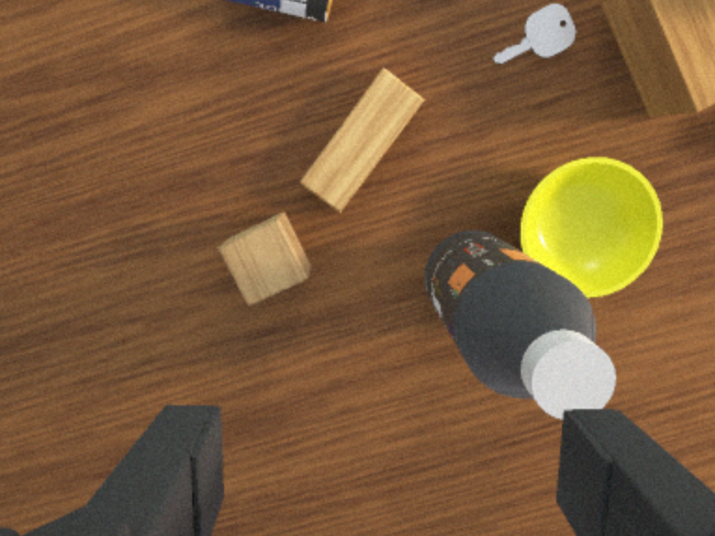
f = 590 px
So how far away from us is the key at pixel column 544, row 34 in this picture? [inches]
about 13.9 inches
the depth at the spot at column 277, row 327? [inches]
about 15.3 inches
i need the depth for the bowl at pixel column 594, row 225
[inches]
about 14.8 inches
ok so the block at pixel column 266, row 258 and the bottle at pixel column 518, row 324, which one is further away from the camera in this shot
the block
